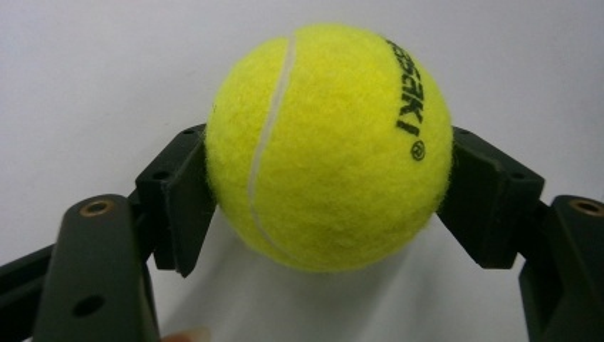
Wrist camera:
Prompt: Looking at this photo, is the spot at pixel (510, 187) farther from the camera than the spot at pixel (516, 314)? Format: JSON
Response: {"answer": false}

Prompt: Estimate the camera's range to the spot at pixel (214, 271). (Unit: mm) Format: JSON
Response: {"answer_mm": 102}

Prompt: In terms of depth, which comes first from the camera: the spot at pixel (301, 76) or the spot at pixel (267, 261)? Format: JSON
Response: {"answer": "spot at pixel (301, 76)"}

